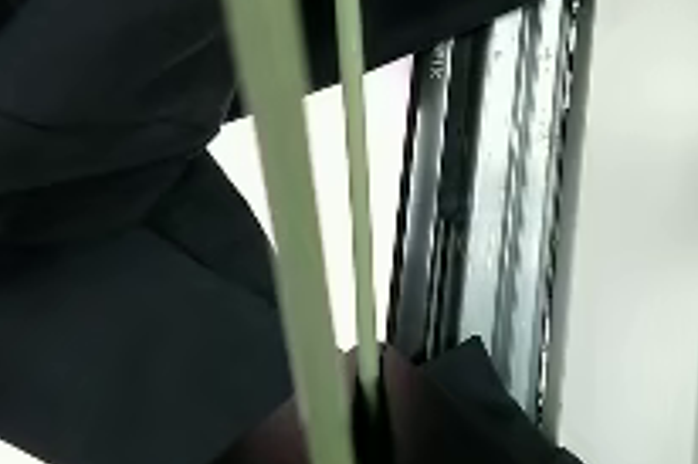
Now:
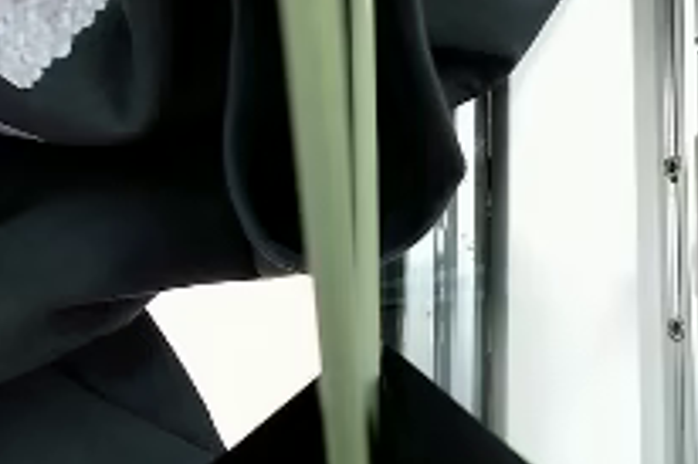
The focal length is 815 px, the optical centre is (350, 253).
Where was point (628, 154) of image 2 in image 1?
out of view
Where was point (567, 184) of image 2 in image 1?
[648, 78]
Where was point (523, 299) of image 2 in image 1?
[594, 189]
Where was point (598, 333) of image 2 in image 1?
[667, 227]
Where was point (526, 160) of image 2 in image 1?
[609, 53]
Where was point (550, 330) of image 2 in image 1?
[619, 220]
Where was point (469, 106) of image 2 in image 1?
out of view
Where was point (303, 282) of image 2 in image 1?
[381, 158]
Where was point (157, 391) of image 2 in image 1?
[242, 248]
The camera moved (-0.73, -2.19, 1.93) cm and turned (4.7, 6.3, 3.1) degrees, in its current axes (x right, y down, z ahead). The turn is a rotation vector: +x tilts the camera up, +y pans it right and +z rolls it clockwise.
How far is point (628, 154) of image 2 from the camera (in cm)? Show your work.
Same point in image 1: out of view, so can't triangulate
Depth by eye ≈ 35.2 cm
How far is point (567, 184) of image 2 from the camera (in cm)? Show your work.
Same point in image 1: (648, 78)
Lens distortion: small
With the camera's turn undone = (648, 78) rotated by (-4.7, -6.3, -3.1) degrees = (539, 139)
Parallax in y = 139 - 184 = -45 px
Pixels from centre = 139 - 253 = -114 px
Depth = (focal length * move down - pixels from centre * move ahead) / parallax = (815 * (-2.19) - (-114) * 1.93) / (-45) = (-1784.85 - (-220.02)) / (-45) = -1564.83 / (-45) = 34.8 cm
